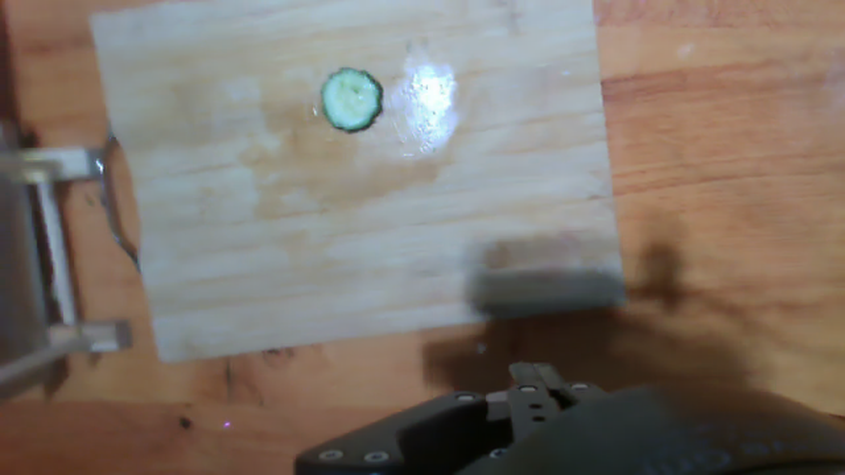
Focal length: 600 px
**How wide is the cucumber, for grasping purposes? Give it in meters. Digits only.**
0.039

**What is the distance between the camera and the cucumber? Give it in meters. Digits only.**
0.386

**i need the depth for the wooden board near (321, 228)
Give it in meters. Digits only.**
0.414

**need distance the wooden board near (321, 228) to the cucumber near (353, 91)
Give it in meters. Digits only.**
0.096

